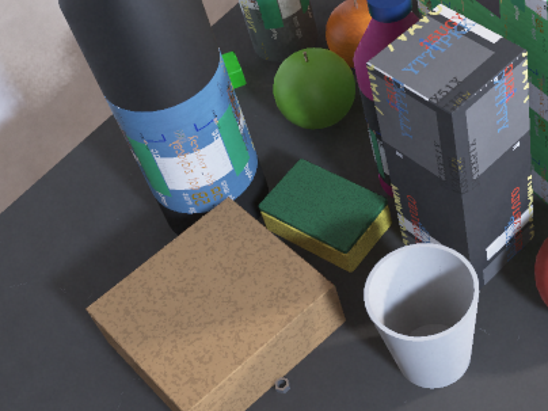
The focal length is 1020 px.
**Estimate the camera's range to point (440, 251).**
Roughly 0.672 m

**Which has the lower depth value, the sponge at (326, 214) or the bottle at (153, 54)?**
The bottle

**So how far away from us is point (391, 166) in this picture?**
Roughly 0.704 m

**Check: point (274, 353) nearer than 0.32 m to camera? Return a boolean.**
False

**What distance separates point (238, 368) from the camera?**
Roughly 0.691 m

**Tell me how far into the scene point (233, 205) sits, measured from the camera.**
Roughly 0.780 m

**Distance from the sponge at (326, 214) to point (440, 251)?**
Roughly 0.129 m

